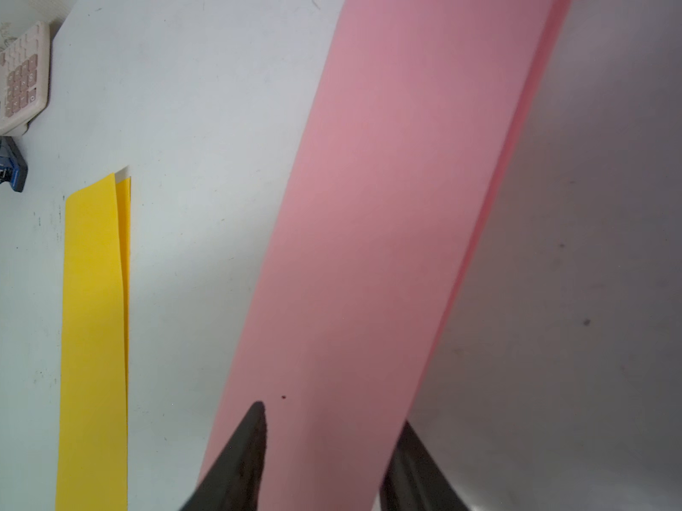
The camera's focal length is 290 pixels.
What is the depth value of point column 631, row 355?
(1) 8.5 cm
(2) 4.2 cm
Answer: (1)
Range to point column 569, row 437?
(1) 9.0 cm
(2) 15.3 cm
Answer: (1)
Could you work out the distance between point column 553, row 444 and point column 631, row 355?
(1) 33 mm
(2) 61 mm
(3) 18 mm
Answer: (1)
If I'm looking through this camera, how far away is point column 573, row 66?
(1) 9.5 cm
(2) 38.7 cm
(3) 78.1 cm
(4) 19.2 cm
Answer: (1)
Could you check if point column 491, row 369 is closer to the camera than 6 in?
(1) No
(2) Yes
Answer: (2)
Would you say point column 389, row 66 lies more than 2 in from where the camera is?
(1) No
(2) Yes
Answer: (2)
